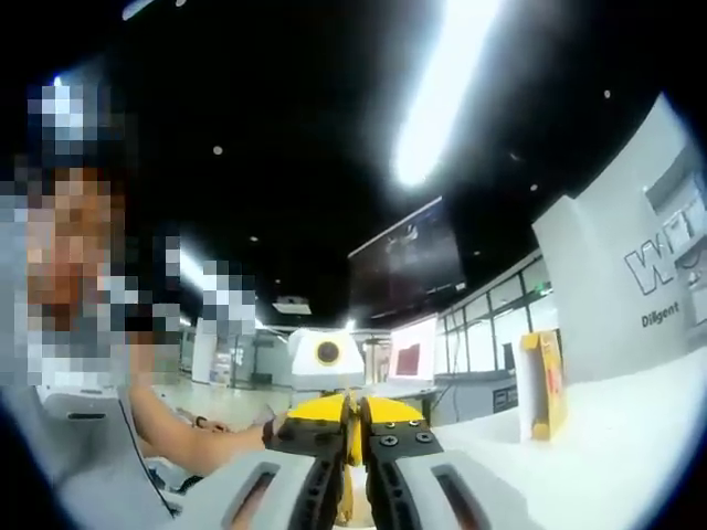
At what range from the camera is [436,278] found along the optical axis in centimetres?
74.7

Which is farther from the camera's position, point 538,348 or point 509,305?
point 509,305

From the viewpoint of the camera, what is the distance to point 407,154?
1692 millimetres

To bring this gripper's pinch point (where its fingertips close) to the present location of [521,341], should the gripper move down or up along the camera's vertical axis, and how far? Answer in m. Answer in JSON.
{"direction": "down", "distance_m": 0.065}

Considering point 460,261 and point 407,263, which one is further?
point 407,263

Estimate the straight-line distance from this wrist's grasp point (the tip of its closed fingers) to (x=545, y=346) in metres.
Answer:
0.468

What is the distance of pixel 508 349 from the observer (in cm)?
341.3

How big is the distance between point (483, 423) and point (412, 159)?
1900 millimetres

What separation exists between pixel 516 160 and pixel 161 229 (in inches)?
187.03

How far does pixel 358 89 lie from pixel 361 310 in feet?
5.476

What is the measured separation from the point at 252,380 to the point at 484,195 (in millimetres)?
5534

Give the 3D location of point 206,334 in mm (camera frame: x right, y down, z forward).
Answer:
(-3682, 1156, 4799)

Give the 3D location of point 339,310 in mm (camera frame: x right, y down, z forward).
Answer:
(-360, 525, 5091)

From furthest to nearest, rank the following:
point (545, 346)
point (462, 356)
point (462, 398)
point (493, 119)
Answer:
point (462, 356) > point (462, 398) > point (493, 119) > point (545, 346)

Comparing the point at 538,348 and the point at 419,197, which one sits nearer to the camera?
the point at 538,348

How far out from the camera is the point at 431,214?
80.6cm

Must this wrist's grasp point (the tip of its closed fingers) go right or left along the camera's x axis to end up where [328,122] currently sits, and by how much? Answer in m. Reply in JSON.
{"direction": "left", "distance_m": 0.246}

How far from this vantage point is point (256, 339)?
201.29 inches

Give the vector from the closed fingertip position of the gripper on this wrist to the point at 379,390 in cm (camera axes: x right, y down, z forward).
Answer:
(6.7, 29.3, 60.2)

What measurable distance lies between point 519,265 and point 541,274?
548mm

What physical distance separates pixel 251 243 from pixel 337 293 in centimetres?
195.0

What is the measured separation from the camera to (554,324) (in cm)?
253.8

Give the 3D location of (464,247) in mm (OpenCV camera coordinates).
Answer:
(1630, -588, 3221)

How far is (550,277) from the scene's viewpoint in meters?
2.128

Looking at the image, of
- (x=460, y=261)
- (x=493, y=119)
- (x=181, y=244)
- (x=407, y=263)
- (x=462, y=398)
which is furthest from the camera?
(x=181, y=244)

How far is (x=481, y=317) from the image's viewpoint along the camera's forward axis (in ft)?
14.767

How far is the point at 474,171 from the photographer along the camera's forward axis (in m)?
2.022
